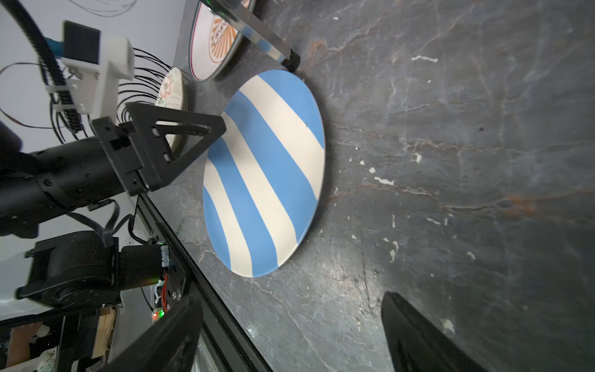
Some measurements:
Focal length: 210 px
> Compare pixel x=78, y=90 with pixel x=406, y=143: which one is closer to the camera?
pixel x=406, y=143
> Say the depth of pixel x=253, y=54. Use cm.
26.2 centimetres
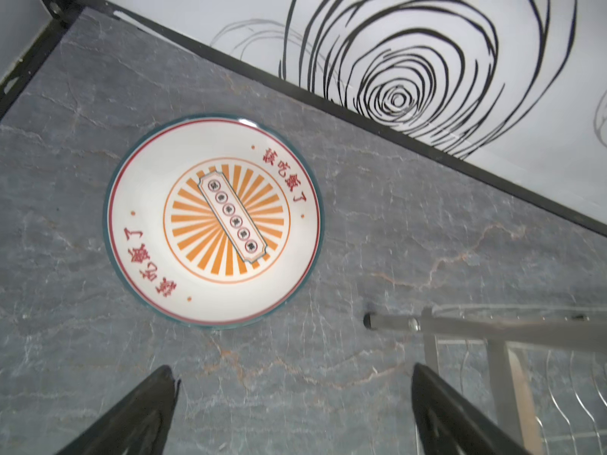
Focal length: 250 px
> Compare pixel x=263, y=208 with pixel x=150, y=265: which one is closer to the camera?
pixel x=150, y=265
> Say the depth of pixel x=442, y=135. Use cm.
38.1 centimetres
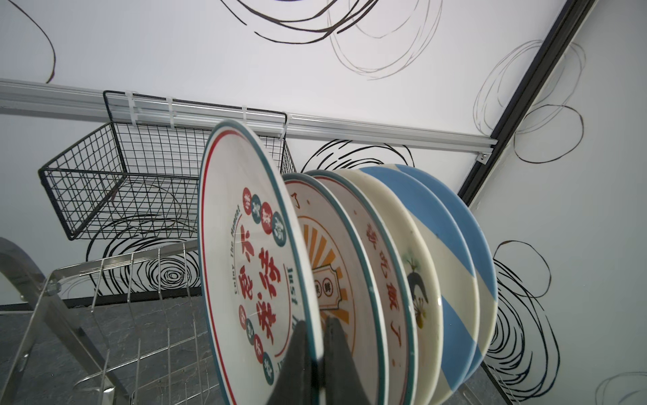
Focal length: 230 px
> Compare pixel x=329, y=158 with pixel x=345, y=265: which one is closer to the camera?
pixel x=345, y=265
> Say the depth of pixel x=239, y=291. Use cm.
18.9 centimetres
